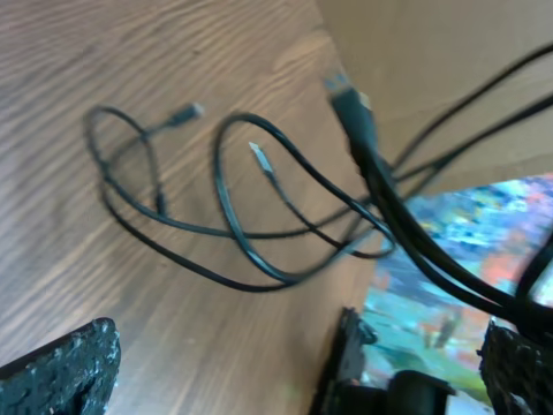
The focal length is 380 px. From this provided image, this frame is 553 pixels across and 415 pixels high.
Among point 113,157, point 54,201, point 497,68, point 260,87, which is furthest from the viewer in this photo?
point 497,68

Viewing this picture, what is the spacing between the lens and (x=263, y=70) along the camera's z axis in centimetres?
53.8

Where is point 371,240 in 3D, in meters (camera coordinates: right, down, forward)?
(0.193, 0.066, 0.747)

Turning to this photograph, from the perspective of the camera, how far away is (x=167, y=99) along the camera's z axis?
0.395 meters

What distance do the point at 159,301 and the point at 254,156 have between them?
0.221 meters

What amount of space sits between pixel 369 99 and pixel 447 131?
17.9cm

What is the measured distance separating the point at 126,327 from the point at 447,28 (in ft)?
2.262

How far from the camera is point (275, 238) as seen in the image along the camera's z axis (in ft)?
1.649

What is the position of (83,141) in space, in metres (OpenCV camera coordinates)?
(-0.158, -0.055, 0.320)

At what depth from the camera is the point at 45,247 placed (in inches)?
11.26

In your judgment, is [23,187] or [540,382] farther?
[23,187]

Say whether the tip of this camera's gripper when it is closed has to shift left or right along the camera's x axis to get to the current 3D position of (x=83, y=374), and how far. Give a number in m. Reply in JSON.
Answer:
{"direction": "left", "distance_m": 0.048}

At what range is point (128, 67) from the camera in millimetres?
364

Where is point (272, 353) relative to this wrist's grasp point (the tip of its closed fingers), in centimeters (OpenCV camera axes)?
(-1.1, 14.5, 36.7)

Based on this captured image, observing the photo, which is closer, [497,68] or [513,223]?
[497,68]

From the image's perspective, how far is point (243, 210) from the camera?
1.508ft

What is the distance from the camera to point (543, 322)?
0.143m

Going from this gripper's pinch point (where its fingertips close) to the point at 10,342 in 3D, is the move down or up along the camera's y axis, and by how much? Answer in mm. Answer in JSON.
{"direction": "down", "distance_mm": 56}

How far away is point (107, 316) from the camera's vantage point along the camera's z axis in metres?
0.314

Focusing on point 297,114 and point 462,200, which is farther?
point 462,200

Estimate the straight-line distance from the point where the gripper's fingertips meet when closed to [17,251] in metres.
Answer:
0.256

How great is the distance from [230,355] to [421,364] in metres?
1.235

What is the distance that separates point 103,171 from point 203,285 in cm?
14.8

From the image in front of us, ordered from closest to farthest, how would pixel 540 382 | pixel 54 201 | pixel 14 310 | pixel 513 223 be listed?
pixel 540 382 < pixel 14 310 < pixel 54 201 < pixel 513 223

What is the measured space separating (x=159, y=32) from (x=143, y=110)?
9.4cm

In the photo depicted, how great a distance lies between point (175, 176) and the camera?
15.27 inches

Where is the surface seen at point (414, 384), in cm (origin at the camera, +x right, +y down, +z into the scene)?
(16.6, 21.3, 43.8)
